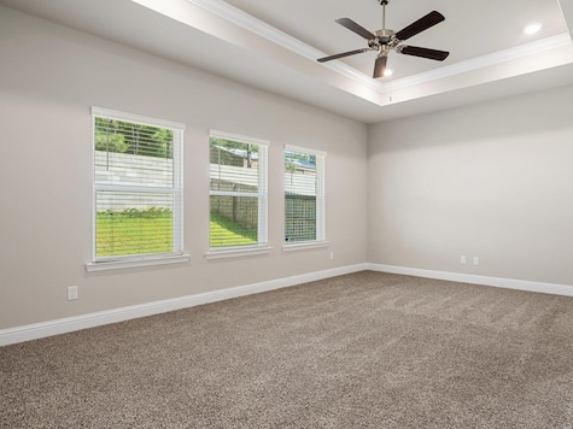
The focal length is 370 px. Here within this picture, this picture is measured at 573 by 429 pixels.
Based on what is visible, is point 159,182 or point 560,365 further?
point 159,182

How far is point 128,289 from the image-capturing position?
4051mm

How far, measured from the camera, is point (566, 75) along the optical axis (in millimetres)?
4171

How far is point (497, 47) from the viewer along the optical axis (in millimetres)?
4253

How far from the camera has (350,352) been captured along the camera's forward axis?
293cm

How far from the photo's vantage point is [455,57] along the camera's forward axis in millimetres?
4575

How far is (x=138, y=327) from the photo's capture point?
376 cm

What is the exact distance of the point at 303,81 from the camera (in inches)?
187

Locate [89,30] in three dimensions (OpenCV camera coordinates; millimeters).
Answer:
(-1837, -1743, 3697)

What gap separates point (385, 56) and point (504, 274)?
3722mm

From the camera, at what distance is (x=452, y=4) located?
3.40 m

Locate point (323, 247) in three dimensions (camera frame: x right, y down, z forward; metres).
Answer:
(0.64, 0.55, 6.15)

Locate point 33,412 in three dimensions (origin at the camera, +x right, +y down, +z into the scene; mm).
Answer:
(-1391, 1101, 2246)

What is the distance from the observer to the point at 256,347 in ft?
10.2

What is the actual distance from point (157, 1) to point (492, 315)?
4437 millimetres

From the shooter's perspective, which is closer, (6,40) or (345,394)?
(345,394)

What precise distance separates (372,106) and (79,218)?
425 centimetres

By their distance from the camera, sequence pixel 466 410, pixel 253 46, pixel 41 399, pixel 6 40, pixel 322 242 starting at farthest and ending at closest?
pixel 322 242, pixel 253 46, pixel 6 40, pixel 41 399, pixel 466 410

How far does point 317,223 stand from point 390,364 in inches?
143

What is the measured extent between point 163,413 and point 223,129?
3.44 m

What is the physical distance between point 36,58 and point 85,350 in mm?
2561

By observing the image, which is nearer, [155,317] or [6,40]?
[6,40]

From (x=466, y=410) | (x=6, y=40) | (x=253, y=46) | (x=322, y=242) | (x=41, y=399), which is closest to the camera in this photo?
(x=466, y=410)
